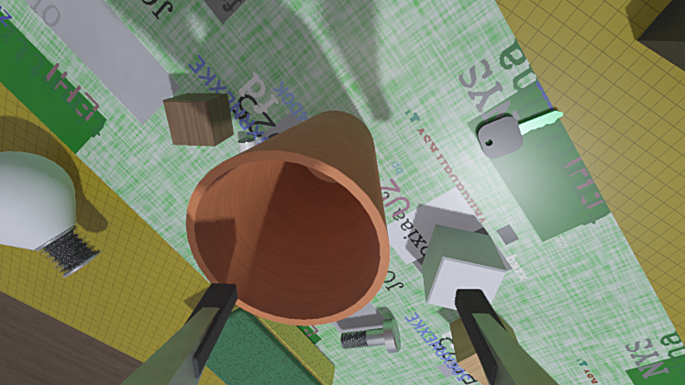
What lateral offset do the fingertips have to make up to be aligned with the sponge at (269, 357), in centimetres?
5.9 cm left
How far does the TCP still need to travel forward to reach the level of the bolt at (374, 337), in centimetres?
9.3 cm
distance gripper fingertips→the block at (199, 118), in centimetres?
12.4 cm
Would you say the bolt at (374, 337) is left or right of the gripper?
right
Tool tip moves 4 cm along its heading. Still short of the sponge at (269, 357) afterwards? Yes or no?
yes
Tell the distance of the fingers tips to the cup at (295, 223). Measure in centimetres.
5.8 cm
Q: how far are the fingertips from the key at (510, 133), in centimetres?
12.8 cm
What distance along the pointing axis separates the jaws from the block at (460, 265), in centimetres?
5.9 cm
